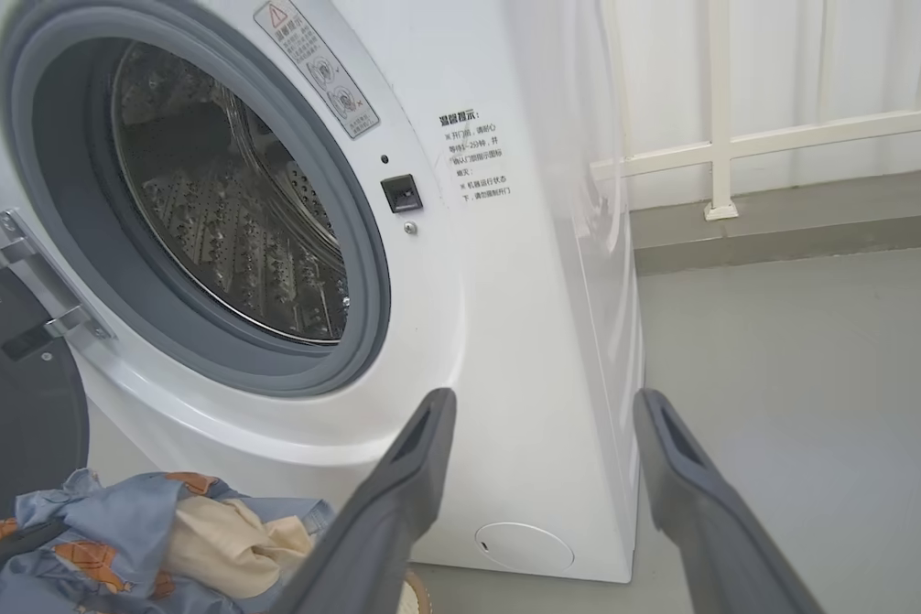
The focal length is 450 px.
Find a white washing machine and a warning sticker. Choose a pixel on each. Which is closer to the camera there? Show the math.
White washing machine: pixel (285, 172), depth ≈ 61.2 cm
Warning sticker: pixel (476, 161), depth ≈ 23.2 cm
Comparison: 23.2 < 61.2
Closer to the camera: warning sticker
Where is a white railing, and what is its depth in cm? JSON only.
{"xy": [911, 124], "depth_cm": 80.5}
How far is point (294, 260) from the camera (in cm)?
60.2
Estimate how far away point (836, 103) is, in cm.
82.9
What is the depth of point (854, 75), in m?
0.80
